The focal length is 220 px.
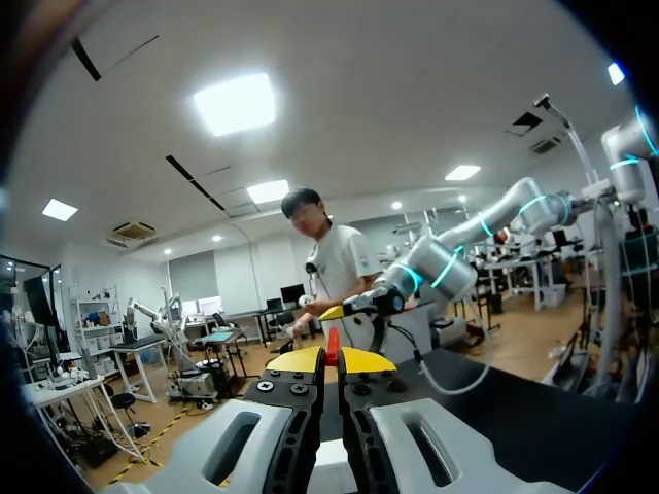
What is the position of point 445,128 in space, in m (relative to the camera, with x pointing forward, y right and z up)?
(2.112, 1.371, 1.565)

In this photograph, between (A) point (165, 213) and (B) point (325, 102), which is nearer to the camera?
(B) point (325, 102)

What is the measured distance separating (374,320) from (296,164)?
2.469 meters

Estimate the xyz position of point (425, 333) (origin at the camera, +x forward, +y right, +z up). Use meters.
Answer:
(1.800, 0.845, -0.736)

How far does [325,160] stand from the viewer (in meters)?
2.572

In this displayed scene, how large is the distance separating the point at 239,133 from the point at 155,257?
4363mm

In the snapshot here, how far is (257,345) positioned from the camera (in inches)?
167.84

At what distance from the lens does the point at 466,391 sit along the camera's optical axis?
0.426 m

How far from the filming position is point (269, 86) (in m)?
1.232

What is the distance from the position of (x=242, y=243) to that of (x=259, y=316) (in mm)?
1805

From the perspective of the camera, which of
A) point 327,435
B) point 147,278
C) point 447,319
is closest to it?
point 327,435

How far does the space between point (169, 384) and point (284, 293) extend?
9.980 feet

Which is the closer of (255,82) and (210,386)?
(255,82)

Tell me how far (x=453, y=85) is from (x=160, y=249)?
5.678 m

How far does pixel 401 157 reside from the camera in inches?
111.33

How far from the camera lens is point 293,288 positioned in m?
4.565

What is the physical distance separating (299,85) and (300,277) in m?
4.166

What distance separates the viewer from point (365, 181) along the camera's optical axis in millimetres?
3457

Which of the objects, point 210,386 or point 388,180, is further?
point 388,180

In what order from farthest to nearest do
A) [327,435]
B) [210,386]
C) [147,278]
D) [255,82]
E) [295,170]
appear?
[147,278] > [295,170] > [210,386] > [255,82] > [327,435]

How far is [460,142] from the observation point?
97.02 inches

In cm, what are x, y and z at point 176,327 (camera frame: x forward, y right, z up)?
(221.6, -209.0, -97.3)

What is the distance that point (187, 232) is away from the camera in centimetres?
338.1
